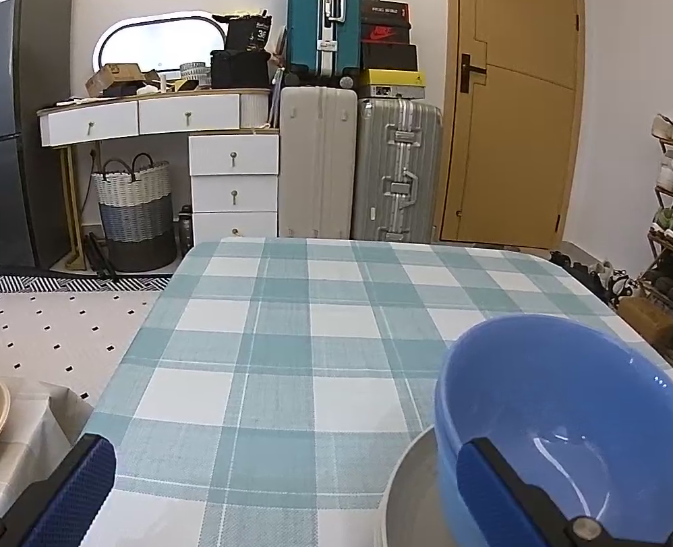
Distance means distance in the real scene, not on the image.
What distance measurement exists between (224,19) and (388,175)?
1119mm

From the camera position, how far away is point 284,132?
5.639ft

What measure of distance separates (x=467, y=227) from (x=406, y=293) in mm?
2196

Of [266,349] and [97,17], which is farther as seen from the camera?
[97,17]

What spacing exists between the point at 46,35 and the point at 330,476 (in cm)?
242.9

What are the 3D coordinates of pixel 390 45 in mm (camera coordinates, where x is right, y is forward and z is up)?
(291, 1803, 1119)

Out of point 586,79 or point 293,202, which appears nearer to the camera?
point 293,202

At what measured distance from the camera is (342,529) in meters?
0.253

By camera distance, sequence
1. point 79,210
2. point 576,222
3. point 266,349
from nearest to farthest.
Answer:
1. point 266,349
2. point 79,210
3. point 576,222

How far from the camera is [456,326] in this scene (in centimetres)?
55.9

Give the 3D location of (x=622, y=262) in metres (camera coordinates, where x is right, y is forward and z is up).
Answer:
(2.009, 2.392, 0.136)

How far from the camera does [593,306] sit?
2.223 ft

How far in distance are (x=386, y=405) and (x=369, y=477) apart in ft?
0.313

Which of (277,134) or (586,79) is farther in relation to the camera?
(586,79)

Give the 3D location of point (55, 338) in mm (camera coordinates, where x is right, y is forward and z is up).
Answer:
(-1043, 1275, -222)

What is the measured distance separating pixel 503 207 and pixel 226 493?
2765 millimetres

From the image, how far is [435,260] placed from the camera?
0.816 meters

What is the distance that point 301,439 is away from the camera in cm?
33.4

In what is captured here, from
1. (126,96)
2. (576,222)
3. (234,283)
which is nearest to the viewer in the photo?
(234,283)

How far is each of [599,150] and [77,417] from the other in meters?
3.286

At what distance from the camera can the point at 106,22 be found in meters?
1.817

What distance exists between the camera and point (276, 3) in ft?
6.355

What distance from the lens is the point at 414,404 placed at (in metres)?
0.393
